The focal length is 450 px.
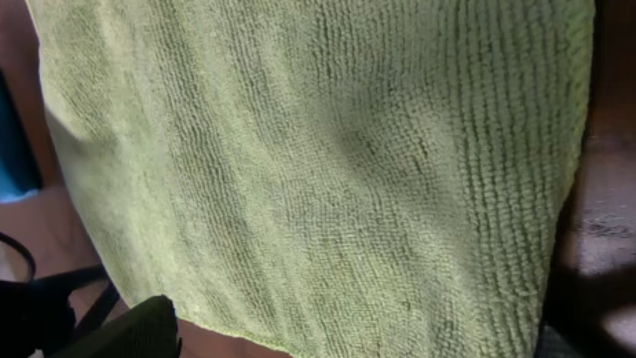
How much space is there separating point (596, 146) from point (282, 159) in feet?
0.27

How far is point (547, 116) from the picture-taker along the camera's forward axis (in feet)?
0.24

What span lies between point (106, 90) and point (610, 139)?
214 millimetres

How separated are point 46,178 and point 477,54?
16.01 inches

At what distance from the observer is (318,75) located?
11.0 cm

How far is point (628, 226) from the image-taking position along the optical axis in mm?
72

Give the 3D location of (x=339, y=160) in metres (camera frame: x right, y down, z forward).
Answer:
(0.006, -0.005, 0.113)

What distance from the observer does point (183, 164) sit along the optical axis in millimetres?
175

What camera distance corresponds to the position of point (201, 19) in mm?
142

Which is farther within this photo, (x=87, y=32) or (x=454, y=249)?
(x=87, y=32)

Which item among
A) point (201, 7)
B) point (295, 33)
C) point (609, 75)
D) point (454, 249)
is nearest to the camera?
point (609, 75)

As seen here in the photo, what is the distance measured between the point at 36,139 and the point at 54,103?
147mm

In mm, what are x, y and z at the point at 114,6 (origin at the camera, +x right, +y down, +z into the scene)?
(-83, -71, 187)

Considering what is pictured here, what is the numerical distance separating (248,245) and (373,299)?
2.34 inches

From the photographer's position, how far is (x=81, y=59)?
22.6 cm

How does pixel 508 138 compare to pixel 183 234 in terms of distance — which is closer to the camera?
pixel 508 138

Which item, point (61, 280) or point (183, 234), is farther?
point (61, 280)

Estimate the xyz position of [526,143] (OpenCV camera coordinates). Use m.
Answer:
(0.037, -0.006, 0.076)

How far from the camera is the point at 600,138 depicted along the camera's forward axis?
0.229 feet

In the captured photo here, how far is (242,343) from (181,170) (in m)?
0.08

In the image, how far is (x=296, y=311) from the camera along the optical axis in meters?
0.15

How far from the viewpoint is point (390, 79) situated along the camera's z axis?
0.09 m

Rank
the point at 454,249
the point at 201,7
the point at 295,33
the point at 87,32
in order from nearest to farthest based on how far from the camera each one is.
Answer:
the point at 454,249 < the point at 295,33 < the point at 201,7 < the point at 87,32
